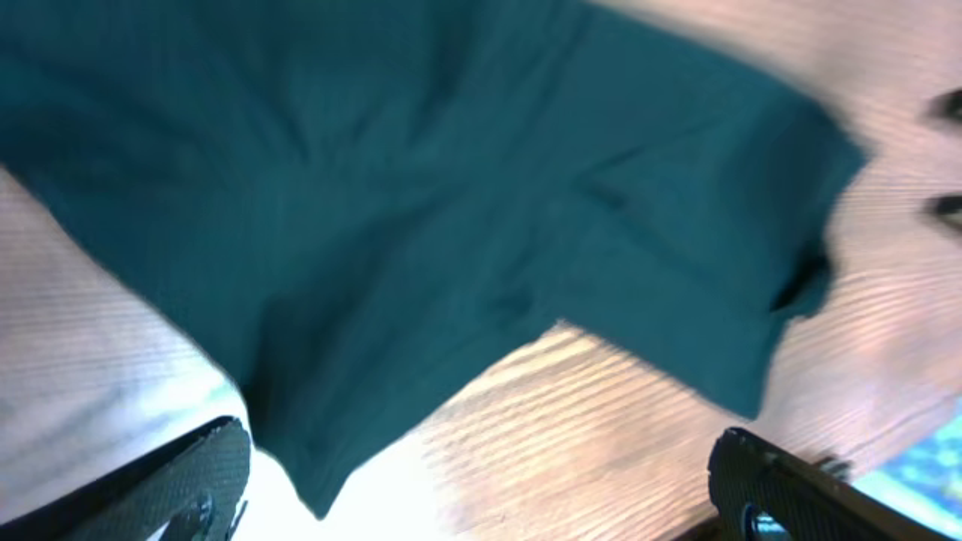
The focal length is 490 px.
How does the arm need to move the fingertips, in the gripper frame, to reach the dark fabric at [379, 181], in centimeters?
Left 4.4 cm / up 1.5 cm / forward 13.6 cm.
